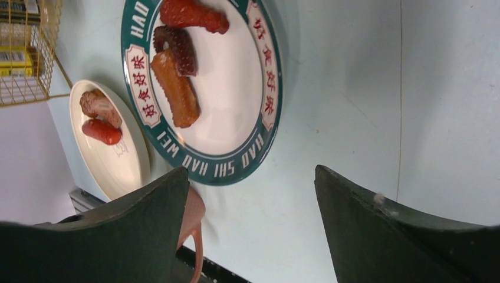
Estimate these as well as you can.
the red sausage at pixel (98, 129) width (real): 2.9 centimeters
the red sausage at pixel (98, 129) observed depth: 35.8 centimeters
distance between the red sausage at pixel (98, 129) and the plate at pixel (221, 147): 22.1 centimeters
